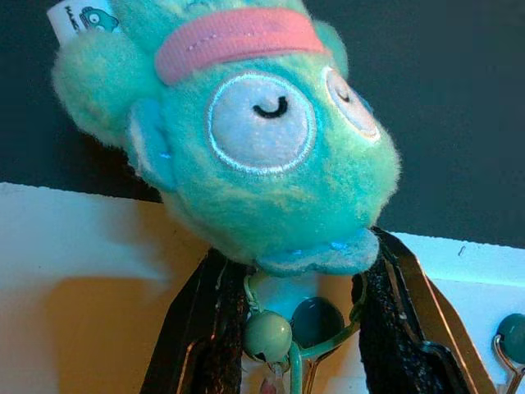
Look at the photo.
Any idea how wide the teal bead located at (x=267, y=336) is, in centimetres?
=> 1.3
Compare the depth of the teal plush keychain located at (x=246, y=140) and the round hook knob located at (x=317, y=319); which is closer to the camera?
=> teal plush keychain
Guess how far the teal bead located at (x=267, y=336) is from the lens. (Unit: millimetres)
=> 88
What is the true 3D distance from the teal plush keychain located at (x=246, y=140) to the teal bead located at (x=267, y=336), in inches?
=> 2.1
